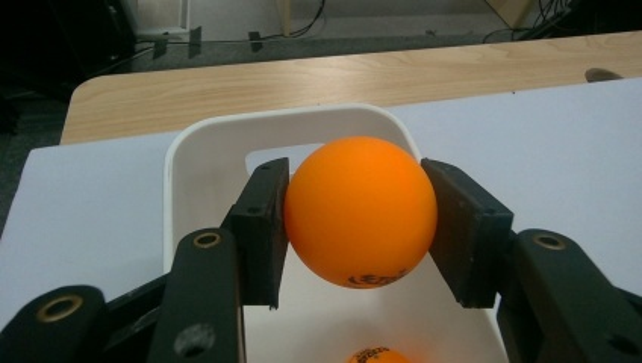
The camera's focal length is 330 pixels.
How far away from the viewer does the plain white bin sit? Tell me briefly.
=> Measured from the camera, the plain white bin is 18.5 cm away.
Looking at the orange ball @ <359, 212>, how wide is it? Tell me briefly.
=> In reality, the orange ball @ <359, 212> is 4.1 cm wide.
